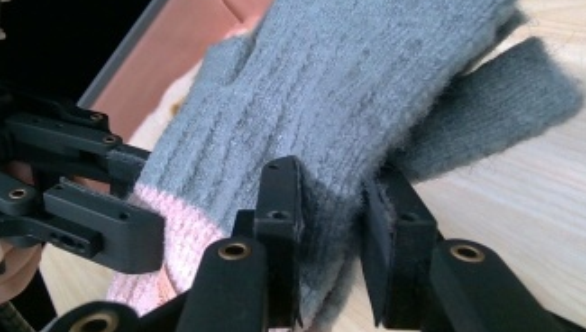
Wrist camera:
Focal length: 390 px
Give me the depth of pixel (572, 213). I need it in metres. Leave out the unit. 0.199
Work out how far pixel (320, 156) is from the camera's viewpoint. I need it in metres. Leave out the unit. 0.098
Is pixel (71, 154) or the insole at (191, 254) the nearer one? insole not visible
